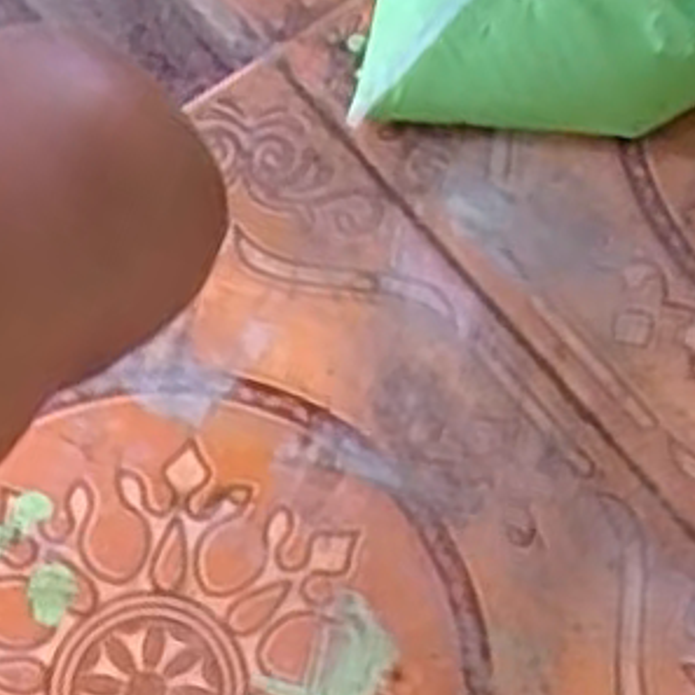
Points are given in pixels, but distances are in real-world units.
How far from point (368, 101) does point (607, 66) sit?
102 millimetres

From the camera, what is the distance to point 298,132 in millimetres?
615

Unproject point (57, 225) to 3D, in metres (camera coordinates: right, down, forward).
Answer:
(-0.072, -0.030, 0.348)

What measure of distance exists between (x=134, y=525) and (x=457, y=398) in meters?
0.137

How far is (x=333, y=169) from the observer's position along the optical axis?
1.991ft

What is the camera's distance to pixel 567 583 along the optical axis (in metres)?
0.535

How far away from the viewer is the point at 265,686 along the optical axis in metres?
0.522

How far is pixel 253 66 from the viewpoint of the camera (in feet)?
2.075

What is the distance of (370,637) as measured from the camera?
528mm

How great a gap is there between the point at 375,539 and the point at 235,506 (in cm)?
5.6

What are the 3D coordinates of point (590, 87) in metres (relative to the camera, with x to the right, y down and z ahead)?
(0.103, -0.110, 0.593)

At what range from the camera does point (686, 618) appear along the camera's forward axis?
530 mm

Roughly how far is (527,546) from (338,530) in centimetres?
7.4

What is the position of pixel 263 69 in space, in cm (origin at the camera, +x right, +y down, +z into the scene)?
(-3.8, -12.5, 63.1)

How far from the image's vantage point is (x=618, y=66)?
585 millimetres

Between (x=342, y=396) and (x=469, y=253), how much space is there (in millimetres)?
83

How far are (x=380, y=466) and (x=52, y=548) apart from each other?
0.131 metres

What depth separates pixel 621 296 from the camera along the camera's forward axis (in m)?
0.583
